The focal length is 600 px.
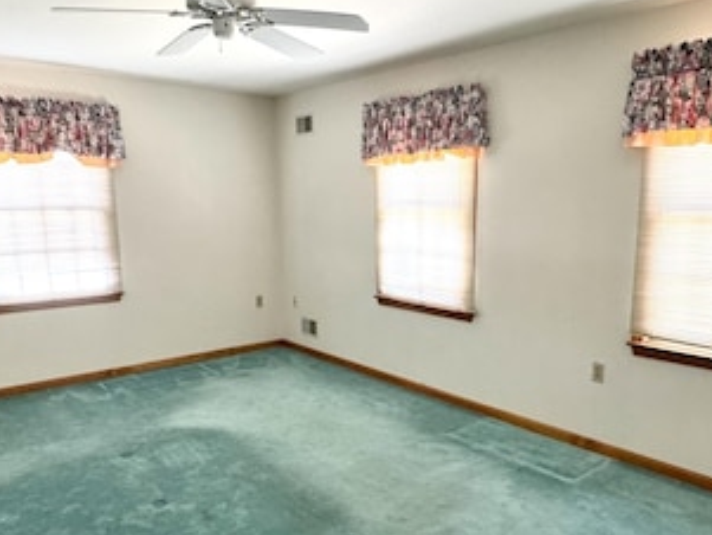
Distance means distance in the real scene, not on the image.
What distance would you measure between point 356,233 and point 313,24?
2598 mm

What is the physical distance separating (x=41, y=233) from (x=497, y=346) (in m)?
3.54

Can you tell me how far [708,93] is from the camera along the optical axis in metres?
2.76

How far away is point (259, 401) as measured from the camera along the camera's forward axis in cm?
445

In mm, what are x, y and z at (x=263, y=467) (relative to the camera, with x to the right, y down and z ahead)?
(-501, 1131, 3301)

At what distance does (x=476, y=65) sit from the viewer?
3.96 meters

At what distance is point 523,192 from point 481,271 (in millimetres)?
614

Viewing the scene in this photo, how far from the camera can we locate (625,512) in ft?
8.97

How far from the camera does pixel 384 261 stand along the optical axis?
487 cm

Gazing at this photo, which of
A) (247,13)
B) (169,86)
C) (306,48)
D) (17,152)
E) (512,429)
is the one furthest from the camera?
(169,86)

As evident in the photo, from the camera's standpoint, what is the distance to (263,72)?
4791 millimetres

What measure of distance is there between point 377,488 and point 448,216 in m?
2.02

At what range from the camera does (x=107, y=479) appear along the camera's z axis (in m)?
3.20

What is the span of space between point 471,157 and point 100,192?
9.85ft

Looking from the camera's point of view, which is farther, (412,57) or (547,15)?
(412,57)

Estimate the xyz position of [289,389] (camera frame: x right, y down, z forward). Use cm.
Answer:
(-51, 99, 473)

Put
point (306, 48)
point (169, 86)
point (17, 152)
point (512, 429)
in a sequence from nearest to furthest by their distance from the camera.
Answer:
1. point (306, 48)
2. point (512, 429)
3. point (17, 152)
4. point (169, 86)

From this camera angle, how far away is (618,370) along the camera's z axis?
3.28m

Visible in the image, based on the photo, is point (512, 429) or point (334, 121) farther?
point (334, 121)

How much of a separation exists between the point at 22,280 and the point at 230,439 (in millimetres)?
2222

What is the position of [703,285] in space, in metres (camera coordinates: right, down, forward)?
(1.77, 0.10, 2.93)

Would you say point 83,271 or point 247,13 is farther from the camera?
point 83,271

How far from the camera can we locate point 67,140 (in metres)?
4.65
